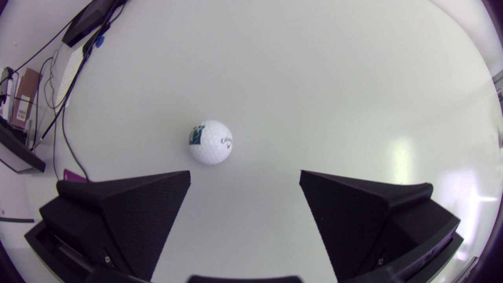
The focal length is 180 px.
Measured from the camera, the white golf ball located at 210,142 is 15.5 cm away.
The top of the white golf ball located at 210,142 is 4.3 cm above the table.
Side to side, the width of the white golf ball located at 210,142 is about 4.0 cm.
